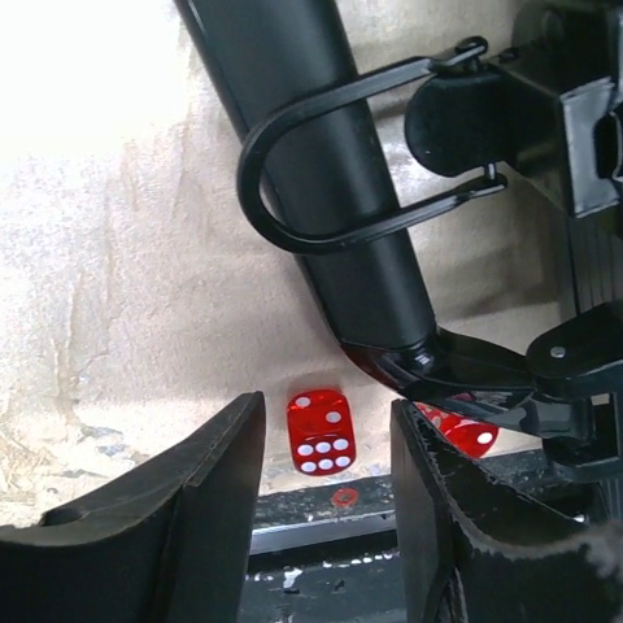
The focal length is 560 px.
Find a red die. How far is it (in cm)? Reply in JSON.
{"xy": [318, 415], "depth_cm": 15.6}
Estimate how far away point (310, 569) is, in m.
0.205
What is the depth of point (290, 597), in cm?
21.3
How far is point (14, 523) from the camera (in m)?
0.172
